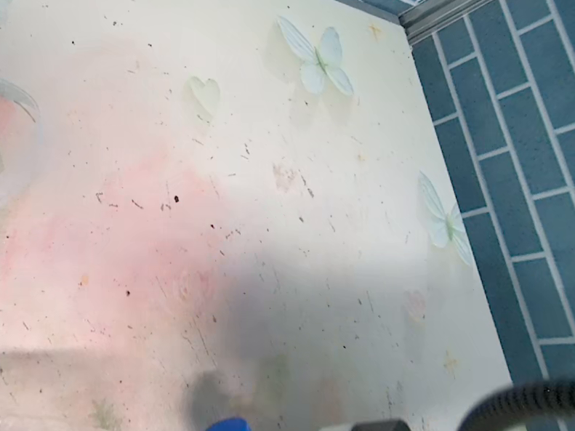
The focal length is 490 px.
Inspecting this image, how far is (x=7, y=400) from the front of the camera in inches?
9.30

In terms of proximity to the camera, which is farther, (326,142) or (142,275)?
(326,142)

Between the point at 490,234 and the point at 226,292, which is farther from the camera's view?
the point at 490,234

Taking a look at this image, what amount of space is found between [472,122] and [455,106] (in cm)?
3.1

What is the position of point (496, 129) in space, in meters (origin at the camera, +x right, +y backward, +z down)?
(0.244, -0.760, -0.105)

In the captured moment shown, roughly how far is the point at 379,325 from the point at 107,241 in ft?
0.958

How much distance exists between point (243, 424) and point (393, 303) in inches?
10.01

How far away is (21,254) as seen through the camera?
10.22 inches

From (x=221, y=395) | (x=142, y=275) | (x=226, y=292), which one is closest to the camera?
(x=142, y=275)

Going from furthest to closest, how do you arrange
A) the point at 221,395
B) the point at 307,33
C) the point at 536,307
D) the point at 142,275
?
the point at 536,307 → the point at 307,33 → the point at 221,395 → the point at 142,275

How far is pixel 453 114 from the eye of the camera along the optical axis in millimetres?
792

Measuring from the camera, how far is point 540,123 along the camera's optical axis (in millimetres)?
733

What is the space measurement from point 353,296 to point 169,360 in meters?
0.218

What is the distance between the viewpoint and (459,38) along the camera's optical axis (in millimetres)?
787

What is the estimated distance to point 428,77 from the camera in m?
0.811

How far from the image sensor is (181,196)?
1.212ft

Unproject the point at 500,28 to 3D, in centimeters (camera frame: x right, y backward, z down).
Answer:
(25.1, -75.7, -22.7)

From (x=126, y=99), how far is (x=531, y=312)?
57.8cm

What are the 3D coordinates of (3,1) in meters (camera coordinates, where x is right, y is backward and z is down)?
(-0.189, -0.287, -0.137)

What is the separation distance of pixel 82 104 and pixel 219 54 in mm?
164

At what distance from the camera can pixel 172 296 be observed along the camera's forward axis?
0.340m

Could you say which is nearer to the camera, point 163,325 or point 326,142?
point 163,325

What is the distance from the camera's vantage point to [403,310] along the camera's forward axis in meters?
0.556
